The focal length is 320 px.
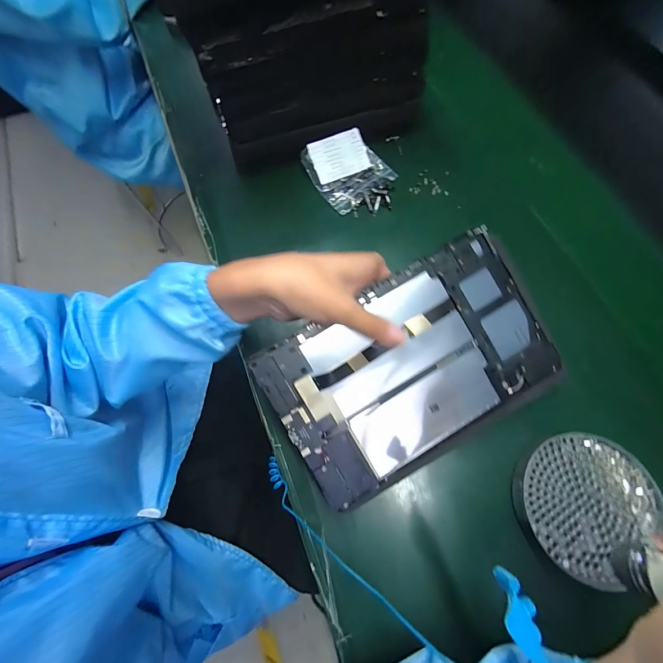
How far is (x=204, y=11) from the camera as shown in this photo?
0.861 ft

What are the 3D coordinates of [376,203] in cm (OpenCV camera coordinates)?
(5.8, -16.4, 40.7)

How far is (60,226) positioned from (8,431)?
5.341 ft

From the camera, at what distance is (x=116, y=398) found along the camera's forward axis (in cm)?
28.5

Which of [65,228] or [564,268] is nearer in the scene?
[564,268]

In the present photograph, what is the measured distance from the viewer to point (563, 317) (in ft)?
1.191

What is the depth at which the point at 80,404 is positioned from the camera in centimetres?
29.2

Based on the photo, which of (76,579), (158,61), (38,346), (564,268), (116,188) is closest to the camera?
(76,579)

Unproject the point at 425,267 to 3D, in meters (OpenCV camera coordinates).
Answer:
(0.084, -0.057, 0.281)

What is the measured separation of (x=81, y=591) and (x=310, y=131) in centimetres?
47.8

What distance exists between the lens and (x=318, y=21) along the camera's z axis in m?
0.303

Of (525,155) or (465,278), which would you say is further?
(525,155)

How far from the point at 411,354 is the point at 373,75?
1.081ft

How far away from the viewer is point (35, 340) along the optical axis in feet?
0.830

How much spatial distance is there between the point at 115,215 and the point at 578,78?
1.628 m

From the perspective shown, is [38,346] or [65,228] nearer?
[38,346]

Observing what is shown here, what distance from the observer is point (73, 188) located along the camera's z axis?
131.9cm

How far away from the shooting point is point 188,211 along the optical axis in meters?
1.401

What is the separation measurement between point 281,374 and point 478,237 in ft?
0.698

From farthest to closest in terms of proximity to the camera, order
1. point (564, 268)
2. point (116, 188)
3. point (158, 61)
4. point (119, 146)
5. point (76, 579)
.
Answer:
point (116, 188)
point (119, 146)
point (158, 61)
point (564, 268)
point (76, 579)

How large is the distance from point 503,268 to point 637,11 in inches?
29.33

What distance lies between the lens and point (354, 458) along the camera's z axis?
0.271 m

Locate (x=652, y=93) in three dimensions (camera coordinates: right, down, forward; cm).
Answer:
(62.7, -46.4, 61.9)
